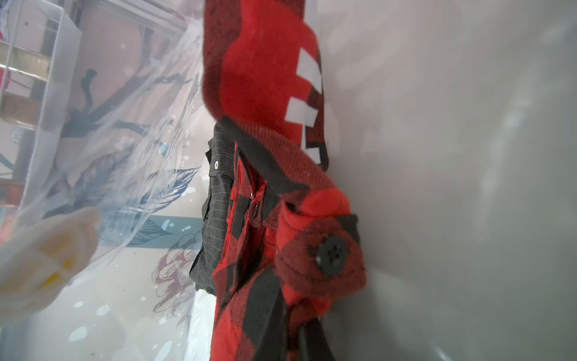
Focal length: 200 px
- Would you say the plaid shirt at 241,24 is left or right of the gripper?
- left
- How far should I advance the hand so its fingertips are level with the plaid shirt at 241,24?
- 0.7 inches
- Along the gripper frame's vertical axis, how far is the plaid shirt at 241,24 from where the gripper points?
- 3.9 inches up
